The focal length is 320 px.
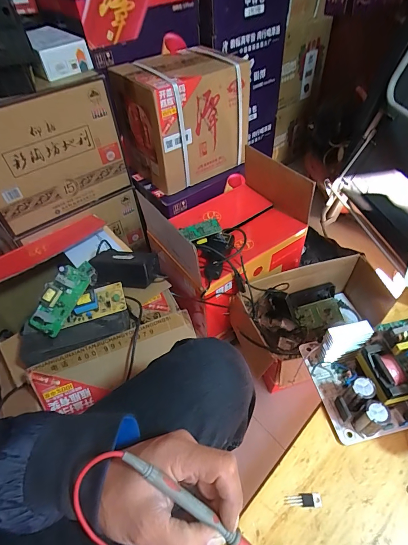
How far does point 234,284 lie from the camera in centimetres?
85.2

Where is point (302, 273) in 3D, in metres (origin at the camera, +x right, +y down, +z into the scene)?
(0.289, 0.005, 0.926)

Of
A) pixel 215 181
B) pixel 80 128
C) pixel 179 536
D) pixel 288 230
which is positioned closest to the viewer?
pixel 179 536

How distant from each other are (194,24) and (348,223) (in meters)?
0.870

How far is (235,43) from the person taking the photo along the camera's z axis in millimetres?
998

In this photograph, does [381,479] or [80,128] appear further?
[80,128]

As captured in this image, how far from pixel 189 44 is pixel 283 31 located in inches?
15.04

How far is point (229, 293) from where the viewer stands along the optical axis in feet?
2.833

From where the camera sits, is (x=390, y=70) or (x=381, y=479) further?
(x=390, y=70)

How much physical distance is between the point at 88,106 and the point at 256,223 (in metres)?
0.537

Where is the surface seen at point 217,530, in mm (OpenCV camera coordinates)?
(10, 192, 232)

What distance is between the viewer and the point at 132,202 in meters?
1.058

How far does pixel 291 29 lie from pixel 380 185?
0.705 m

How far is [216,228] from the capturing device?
829 mm

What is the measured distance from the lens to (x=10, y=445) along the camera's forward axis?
0.909 feet

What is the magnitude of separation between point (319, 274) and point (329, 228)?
15.98 inches

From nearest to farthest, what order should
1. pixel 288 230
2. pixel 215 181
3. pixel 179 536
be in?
1. pixel 179 536
2. pixel 288 230
3. pixel 215 181

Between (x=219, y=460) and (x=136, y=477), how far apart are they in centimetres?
6.5

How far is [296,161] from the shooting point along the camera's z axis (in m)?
1.737

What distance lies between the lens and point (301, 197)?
900mm

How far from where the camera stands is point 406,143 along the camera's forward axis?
89.2 centimetres

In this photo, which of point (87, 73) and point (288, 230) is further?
point (288, 230)

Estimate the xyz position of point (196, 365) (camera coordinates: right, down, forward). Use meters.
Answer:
(-0.007, 0.099, 0.337)
